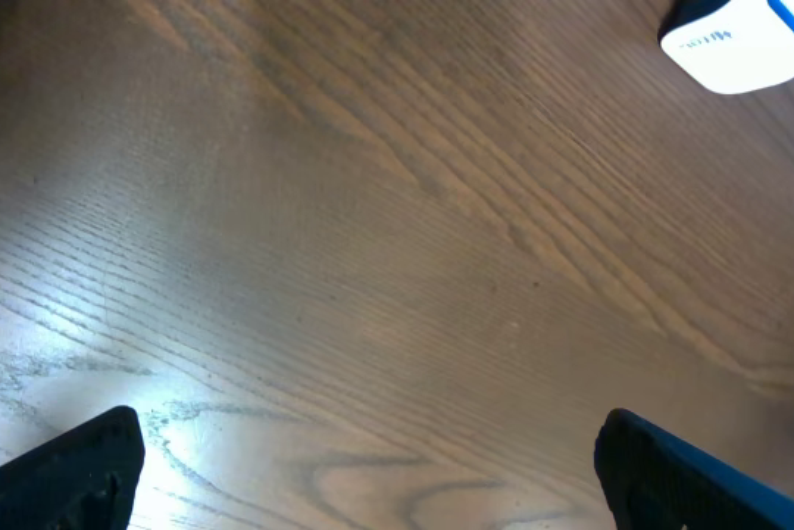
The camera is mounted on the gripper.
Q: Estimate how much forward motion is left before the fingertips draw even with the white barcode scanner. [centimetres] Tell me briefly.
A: 28.3 cm along the approach axis.
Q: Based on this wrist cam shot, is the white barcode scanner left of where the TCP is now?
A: no
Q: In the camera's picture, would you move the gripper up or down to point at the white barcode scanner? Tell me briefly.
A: That's a move up.
